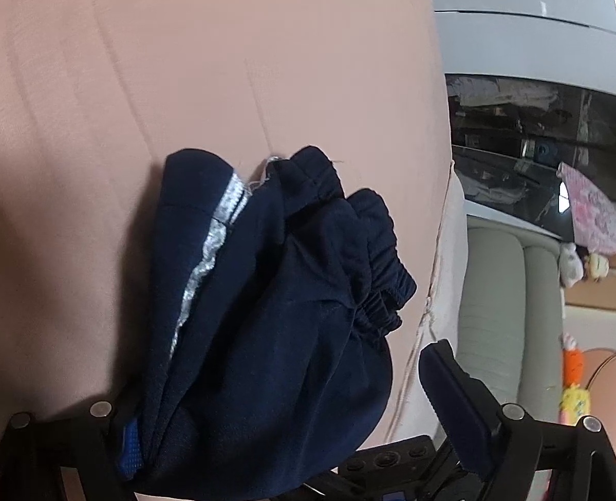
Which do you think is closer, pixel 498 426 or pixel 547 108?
pixel 498 426

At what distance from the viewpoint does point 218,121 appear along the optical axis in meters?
0.123

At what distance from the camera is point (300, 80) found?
174 millimetres

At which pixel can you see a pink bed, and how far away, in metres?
(155, 59), 0.089 metres

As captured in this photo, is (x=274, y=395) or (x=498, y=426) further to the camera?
(x=274, y=395)

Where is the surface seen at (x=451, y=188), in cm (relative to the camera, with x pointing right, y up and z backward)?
(54.8, 23.7, -109.5)

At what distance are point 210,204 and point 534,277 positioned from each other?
1.612 metres

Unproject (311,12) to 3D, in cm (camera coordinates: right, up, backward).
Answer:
(0.3, 16.8, -17.4)

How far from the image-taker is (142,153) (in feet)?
0.307

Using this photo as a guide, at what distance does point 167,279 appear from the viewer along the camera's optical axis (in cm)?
9.1

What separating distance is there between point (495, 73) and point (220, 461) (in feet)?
6.736

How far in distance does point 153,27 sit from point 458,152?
2370 mm

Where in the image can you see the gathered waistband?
(376, 275)

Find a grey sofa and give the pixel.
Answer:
(505, 296)

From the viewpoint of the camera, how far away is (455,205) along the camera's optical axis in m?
1.067

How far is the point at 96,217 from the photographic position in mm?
81

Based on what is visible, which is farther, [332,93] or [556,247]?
[556,247]

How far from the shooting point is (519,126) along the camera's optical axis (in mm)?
1611

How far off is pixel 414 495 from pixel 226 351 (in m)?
0.140

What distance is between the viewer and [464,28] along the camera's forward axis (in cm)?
125.9
